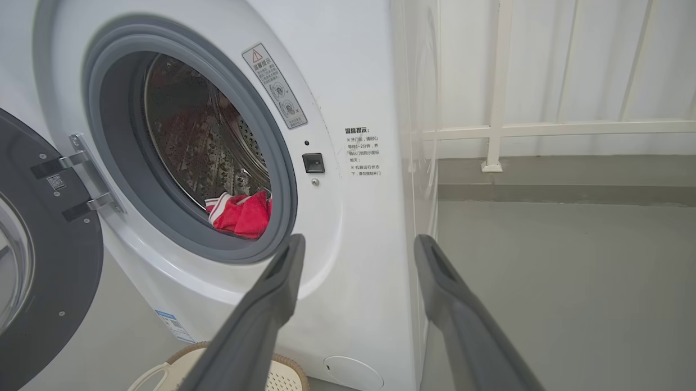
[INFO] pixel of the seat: not found
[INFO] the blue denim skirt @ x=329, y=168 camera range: not in this picture
